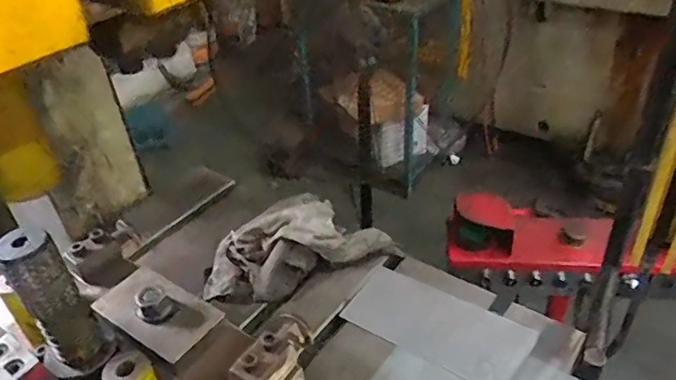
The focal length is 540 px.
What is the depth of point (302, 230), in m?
0.855
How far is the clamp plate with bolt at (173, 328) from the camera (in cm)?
63.0
